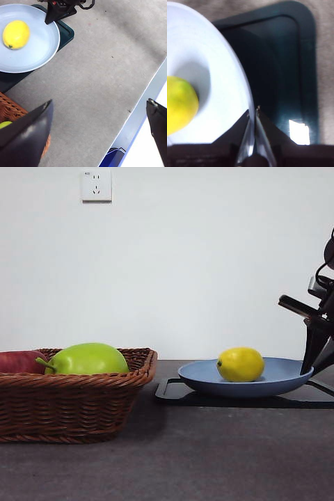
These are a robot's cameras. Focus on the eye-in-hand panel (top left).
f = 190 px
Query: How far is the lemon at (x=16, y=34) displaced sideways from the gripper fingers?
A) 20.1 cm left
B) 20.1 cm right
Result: A)
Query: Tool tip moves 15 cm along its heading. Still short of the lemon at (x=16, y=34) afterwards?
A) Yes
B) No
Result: A)
